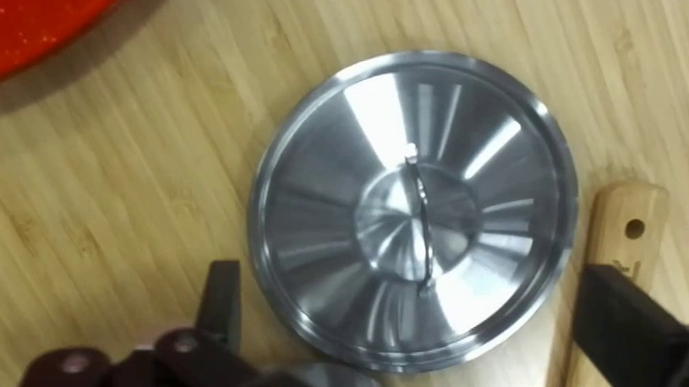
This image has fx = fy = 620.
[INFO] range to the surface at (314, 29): 8.6 inches
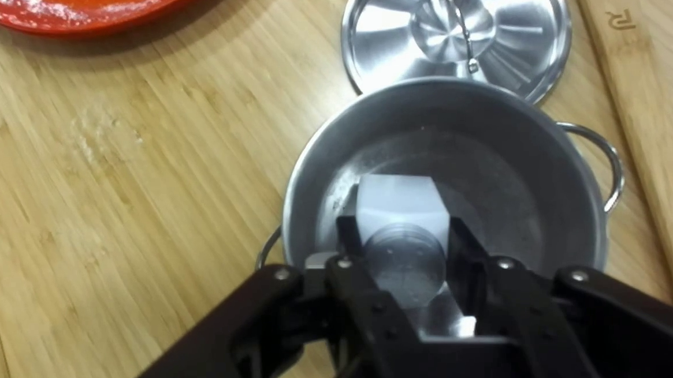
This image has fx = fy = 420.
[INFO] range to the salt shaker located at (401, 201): 6.5 inches
